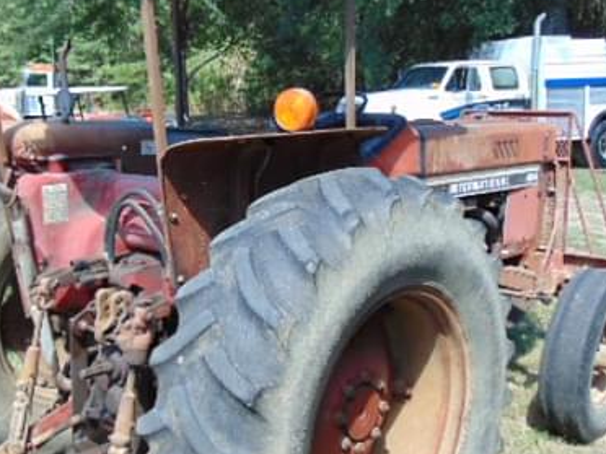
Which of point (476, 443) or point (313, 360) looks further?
point (476, 443)

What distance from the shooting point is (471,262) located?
2430 mm

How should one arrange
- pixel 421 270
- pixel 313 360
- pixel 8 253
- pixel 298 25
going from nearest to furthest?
pixel 313 360
pixel 421 270
pixel 8 253
pixel 298 25

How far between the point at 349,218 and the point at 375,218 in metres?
0.10

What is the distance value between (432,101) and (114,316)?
11514mm

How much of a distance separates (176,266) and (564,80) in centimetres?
1370

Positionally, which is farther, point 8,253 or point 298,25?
point 298,25

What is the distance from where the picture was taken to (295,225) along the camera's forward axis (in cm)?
195

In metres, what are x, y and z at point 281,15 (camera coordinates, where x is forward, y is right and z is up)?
(16.45, -0.46, 4.36)

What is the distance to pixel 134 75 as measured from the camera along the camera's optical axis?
22296 mm

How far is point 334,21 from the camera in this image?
15.1 m

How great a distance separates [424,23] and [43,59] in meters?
11.7

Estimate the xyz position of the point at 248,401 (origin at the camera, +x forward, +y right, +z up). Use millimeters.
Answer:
(1788, -122, -387)

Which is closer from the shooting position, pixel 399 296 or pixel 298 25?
pixel 399 296

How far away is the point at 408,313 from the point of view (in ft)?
8.40

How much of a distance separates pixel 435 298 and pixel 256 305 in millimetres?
762

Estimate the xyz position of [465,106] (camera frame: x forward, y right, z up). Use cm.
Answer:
(1328, 261, 196)

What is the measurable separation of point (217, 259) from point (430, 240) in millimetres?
651

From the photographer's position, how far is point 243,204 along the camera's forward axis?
101 inches

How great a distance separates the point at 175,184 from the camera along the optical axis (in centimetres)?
224

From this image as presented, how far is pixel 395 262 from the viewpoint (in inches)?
83.3

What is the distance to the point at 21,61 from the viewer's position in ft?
74.3

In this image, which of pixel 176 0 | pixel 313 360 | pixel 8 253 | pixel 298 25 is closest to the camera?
pixel 313 360
